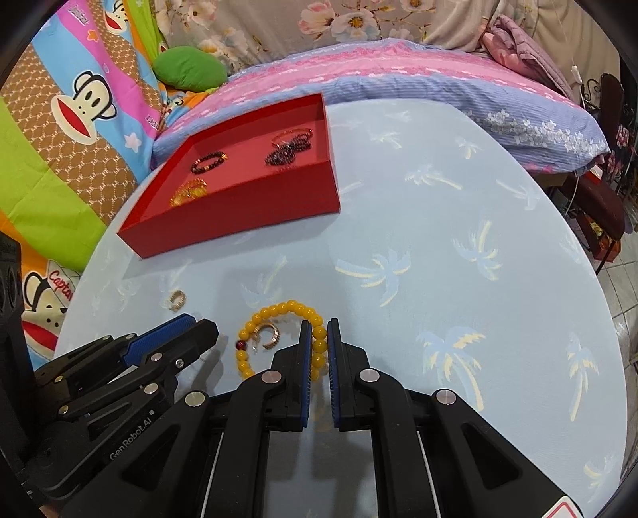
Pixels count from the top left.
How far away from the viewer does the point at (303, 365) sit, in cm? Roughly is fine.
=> About 8 centimetres
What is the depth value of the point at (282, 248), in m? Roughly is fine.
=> About 0.19 metres
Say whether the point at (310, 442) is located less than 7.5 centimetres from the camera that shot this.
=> No
